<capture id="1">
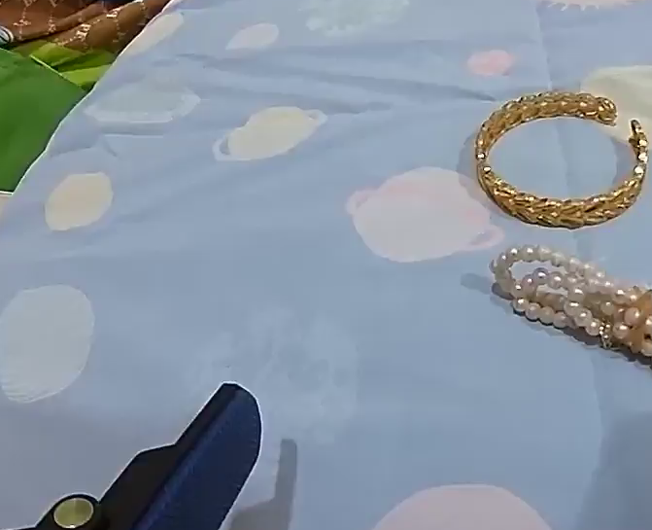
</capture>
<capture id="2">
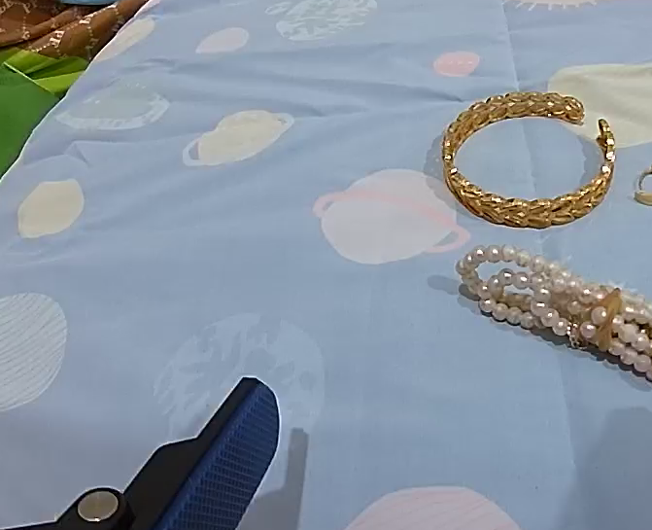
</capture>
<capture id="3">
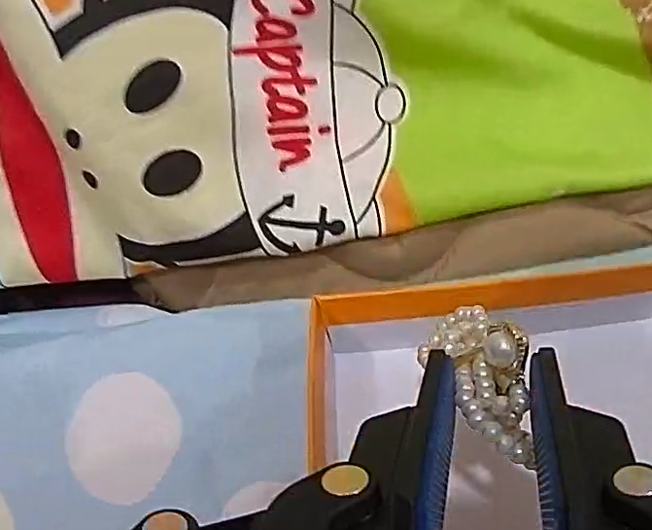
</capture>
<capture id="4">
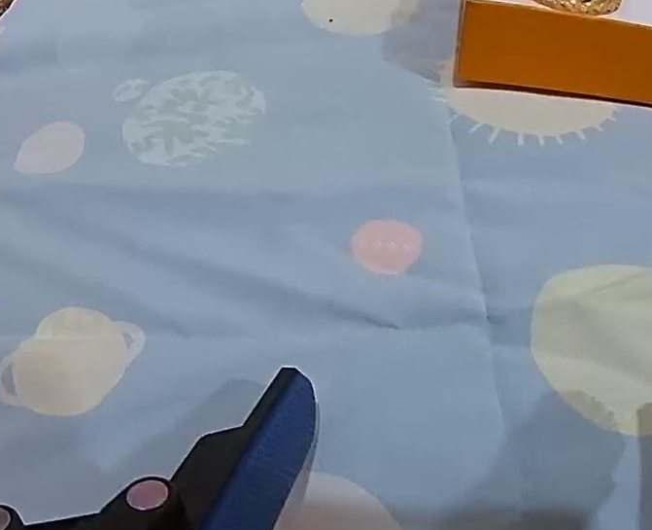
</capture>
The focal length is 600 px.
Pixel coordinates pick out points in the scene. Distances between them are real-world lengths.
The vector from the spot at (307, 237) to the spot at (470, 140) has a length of six centimetres.
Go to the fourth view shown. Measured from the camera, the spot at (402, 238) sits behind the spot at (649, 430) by four centimetres.
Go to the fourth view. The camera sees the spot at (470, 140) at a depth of eighteen centimetres.
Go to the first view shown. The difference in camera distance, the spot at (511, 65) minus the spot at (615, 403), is nine centimetres.
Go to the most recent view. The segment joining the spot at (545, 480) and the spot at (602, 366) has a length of three centimetres.
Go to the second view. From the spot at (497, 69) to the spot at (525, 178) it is seven centimetres.
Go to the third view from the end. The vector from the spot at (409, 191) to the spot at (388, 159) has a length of two centimetres.
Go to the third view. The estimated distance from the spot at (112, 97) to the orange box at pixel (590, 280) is twenty centimetres.
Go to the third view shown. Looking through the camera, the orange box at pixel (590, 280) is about eighteen centimetres away.
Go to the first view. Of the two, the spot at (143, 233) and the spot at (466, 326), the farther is the spot at (143, 233).
